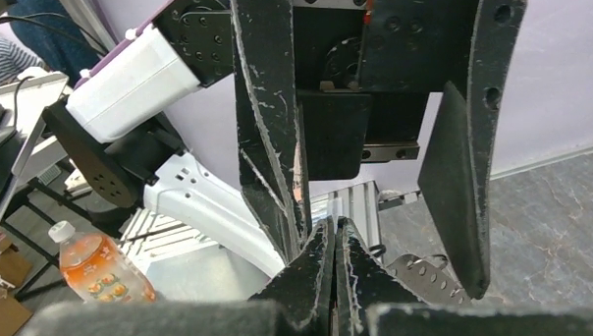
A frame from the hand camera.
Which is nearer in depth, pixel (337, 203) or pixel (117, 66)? pixel (117, 66)
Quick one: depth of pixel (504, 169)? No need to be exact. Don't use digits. twenty-seven inches
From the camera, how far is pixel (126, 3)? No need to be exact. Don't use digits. twenty-five inches
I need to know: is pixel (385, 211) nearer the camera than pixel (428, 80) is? no
